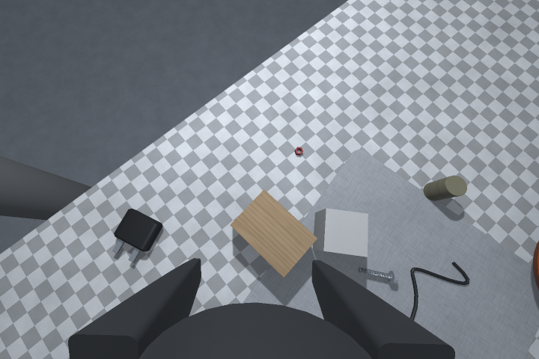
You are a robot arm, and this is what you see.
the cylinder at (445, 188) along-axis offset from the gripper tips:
131 millimetres.
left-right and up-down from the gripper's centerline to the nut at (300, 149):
58 millimetres to the right / 75 millimetres up.
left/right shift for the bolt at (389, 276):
151 millimetres to the right.
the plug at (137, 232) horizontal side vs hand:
Left.
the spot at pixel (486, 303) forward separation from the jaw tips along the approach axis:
119 millimetres.
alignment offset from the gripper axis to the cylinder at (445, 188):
212 millimetres to the right / 32 millimetres up.
